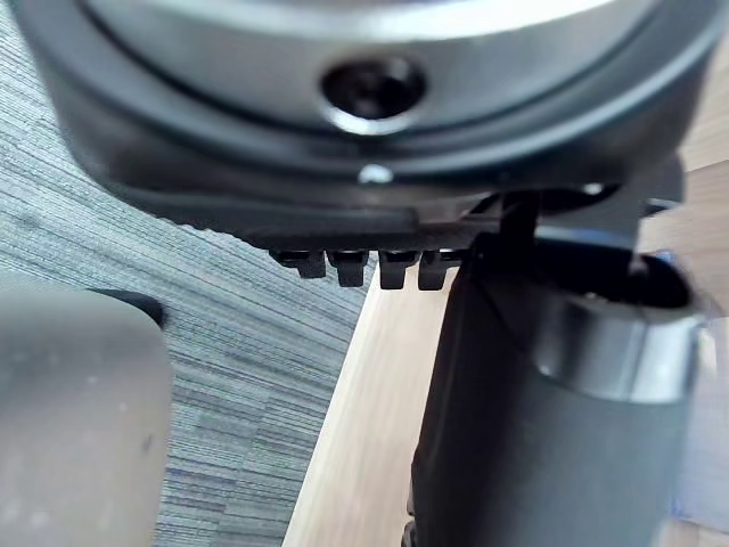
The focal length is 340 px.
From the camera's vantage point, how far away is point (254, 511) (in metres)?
0.59

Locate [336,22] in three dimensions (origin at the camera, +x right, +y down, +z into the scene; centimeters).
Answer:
(-0.5, -2.9, 3.7)

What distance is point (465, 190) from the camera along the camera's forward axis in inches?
1.93

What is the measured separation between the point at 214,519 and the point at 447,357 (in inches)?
26.42

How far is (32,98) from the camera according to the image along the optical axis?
0.47 metres

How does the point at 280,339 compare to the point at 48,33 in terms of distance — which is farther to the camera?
the point at 280,339

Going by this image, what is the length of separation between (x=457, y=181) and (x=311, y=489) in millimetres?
700

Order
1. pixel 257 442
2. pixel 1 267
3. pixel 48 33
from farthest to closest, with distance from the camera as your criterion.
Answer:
pixel 257 442 > pixel 1 267 > pixel 48 33

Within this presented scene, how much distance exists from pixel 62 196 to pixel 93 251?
0.09m

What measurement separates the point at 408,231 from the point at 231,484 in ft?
2.15

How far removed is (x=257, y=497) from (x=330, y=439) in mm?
151

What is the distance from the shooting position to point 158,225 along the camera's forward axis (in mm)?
549

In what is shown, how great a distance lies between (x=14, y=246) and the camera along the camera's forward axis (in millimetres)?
451

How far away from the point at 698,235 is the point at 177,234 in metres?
0.72

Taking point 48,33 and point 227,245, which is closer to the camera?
point 48,33

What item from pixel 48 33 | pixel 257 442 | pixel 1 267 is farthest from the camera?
pixel 257 442

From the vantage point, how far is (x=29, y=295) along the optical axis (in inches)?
5.42

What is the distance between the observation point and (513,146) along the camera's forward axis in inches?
1.76

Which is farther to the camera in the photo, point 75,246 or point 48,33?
point 75,246

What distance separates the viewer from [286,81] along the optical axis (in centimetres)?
4.1

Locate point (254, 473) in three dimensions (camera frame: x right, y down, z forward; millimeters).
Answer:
(-219, 311, 594)

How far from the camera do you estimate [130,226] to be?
0.53m

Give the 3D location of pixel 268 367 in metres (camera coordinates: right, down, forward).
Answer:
(-0.206, 0.134, 0.623)
